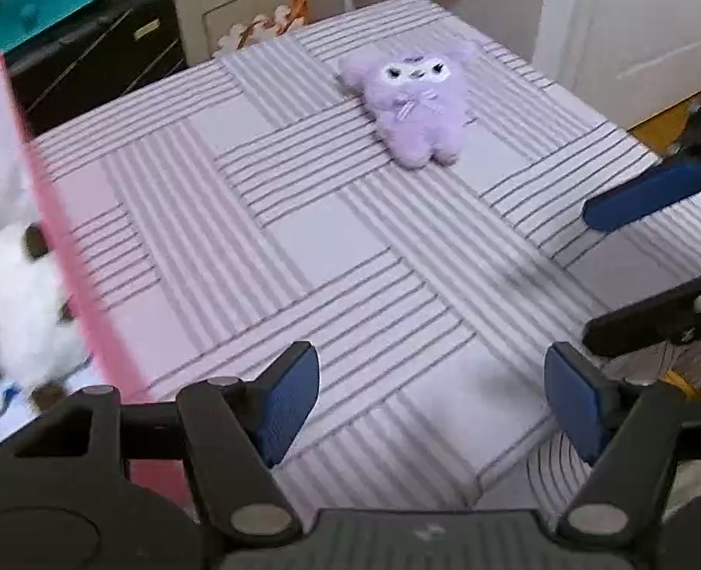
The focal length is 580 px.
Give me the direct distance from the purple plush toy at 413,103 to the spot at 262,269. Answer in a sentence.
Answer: The estimated distance from the spot at 262,269 to the purple plush toy at 413,103 is 14.7 cm.
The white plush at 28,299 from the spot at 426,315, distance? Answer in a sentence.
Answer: As the crow flies, the white plush at 28,299 to the spot at 426,315 is 20.5 cm.
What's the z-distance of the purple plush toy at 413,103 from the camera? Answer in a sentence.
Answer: From where the picture was taken, the purple plush toy at 413,103 is about 36.3 cm away.
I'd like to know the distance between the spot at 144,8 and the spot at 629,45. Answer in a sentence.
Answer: The spot at 144,8 and the spot at 629,45 are 94.6 cm apart.
